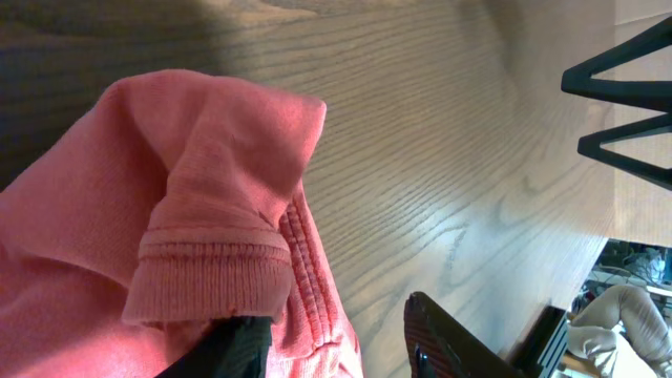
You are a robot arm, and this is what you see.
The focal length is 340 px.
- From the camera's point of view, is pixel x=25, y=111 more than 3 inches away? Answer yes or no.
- yes
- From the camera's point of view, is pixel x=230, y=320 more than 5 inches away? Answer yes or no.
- no
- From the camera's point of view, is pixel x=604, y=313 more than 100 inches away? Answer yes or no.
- no
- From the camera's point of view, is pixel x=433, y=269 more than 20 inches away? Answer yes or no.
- no
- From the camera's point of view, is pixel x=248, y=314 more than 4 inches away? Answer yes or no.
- no
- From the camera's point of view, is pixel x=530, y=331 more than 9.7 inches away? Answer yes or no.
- yes
